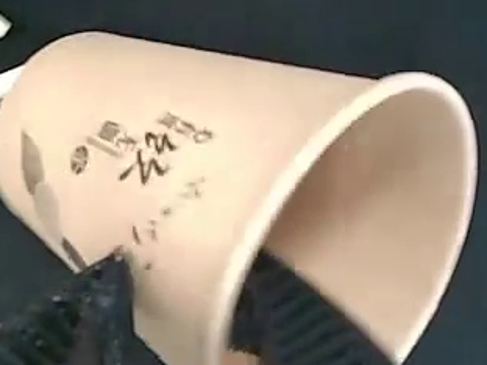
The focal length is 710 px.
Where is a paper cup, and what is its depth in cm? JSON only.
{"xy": [127, 117], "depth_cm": 14.1}
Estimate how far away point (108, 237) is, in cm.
13.5
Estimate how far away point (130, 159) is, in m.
0.135
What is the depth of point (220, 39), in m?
0.200
